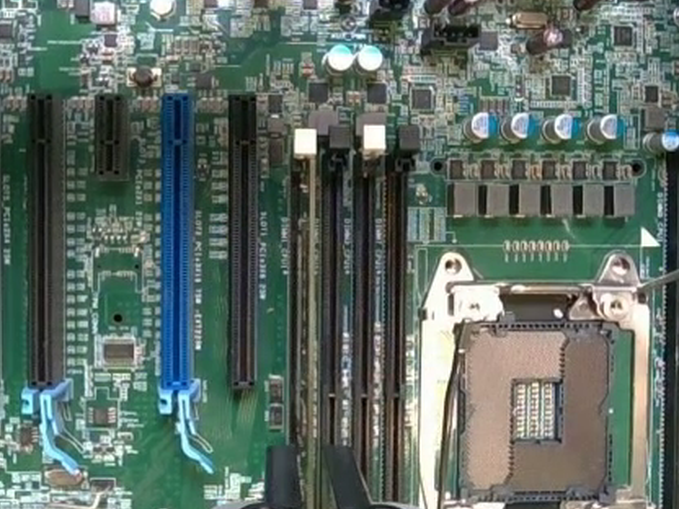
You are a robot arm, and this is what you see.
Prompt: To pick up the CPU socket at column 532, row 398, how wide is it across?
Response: 4.8 centimeters

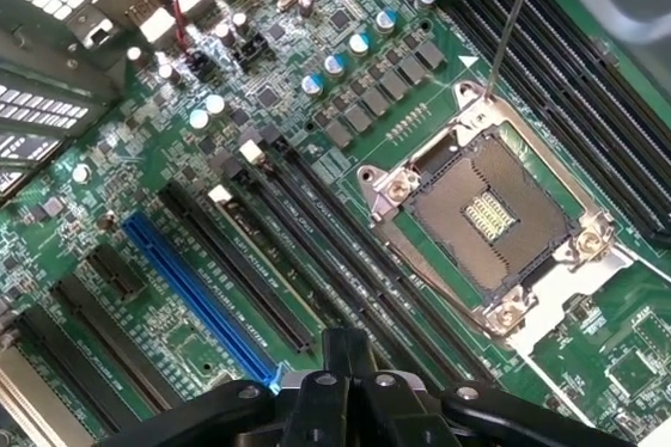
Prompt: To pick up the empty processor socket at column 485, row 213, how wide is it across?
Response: 6.0 centimeters

